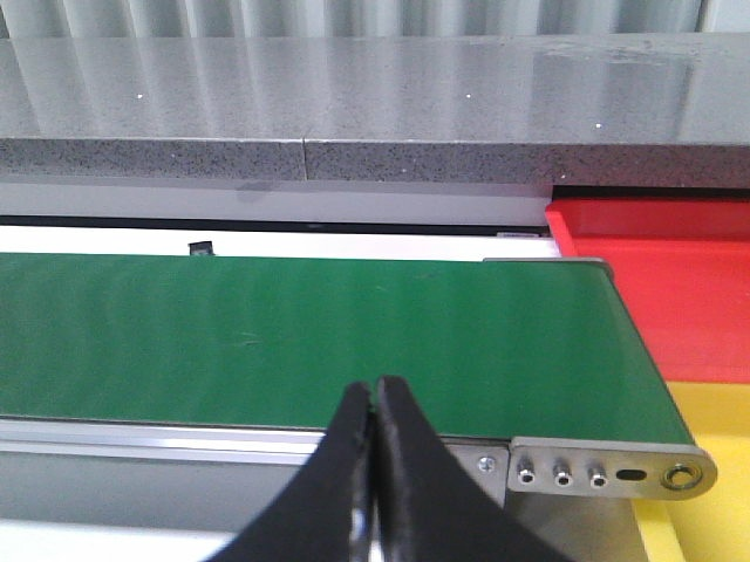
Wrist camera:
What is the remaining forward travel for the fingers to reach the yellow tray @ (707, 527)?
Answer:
That'd be 4.7 in.
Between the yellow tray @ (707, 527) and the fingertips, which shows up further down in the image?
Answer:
The yellow tray @ (707, 527) is further down in the image.
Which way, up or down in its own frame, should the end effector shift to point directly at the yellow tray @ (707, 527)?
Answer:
Go down.
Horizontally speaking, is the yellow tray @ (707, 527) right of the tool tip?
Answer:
yep
